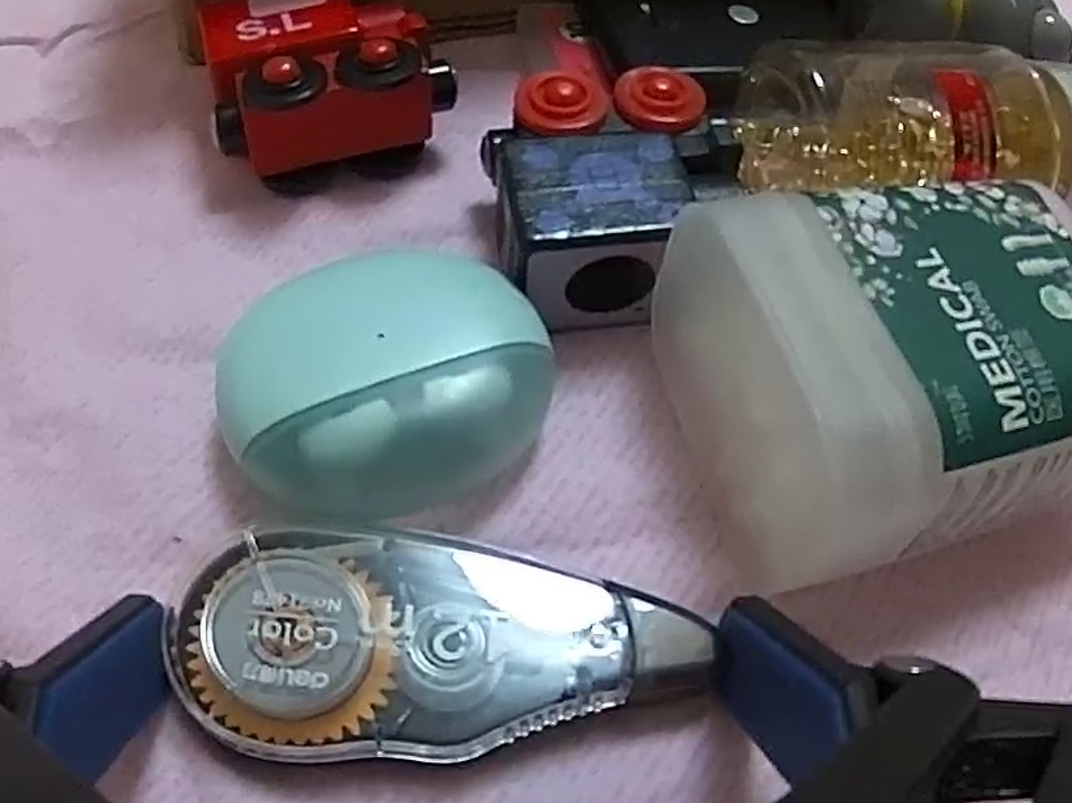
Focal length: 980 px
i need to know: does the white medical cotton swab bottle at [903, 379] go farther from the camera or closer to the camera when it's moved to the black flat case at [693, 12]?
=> farther
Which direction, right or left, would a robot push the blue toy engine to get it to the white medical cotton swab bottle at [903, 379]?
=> right
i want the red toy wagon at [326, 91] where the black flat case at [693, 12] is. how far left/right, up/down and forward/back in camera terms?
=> right 8.6 cm / up 3.1 cm / forward 2.9 cm
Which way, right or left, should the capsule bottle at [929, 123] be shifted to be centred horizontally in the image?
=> left
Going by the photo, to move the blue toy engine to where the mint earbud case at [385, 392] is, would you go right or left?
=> left
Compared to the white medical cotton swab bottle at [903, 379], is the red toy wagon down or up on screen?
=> up
